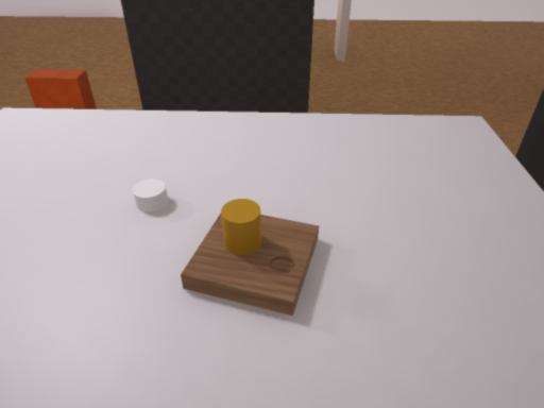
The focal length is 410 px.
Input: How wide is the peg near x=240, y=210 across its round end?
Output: 0.043 meters
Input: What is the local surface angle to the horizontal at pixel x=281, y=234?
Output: 0 deg
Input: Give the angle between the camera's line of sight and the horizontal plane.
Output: 37 deg
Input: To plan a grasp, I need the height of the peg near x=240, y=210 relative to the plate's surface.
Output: 0.047 meters
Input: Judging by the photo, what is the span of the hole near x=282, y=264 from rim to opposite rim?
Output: 0.027 meters
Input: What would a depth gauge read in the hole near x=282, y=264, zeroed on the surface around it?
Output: 0.003 meters
